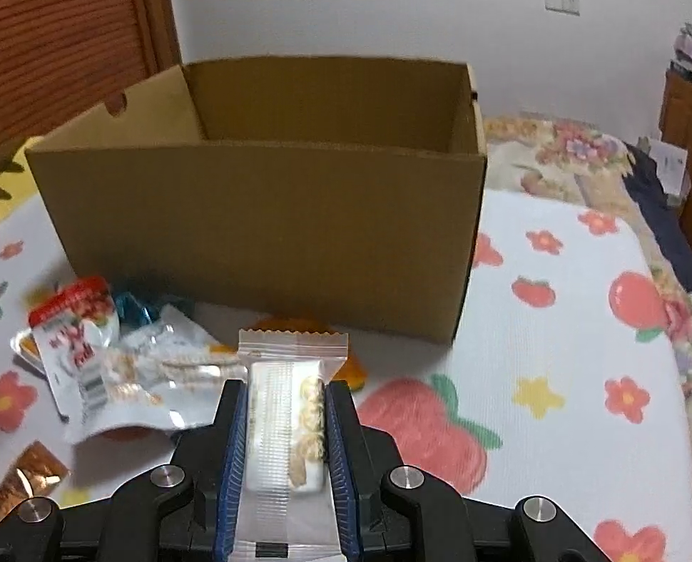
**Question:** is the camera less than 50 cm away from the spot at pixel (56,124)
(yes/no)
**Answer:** no

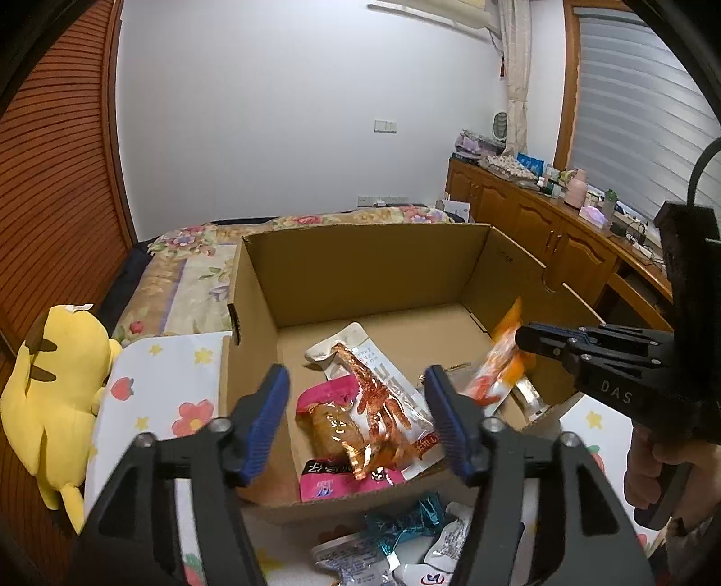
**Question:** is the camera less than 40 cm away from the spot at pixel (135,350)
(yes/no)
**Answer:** yes

